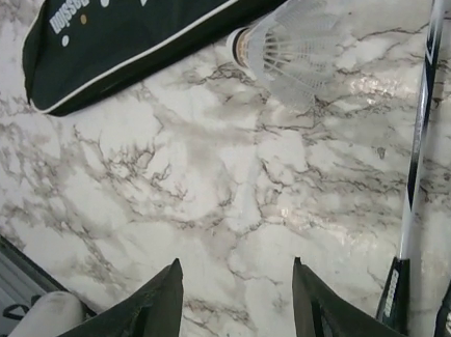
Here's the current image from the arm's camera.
Q1. Name the horizontal side of the black cover located at (120, 41), as seen in the picture, where the gripper is.
A1. right

Q2. In the picture, would the white plastic shuttlecock be moved right or left to get to the black cover located at (120, 41)?
A2. left

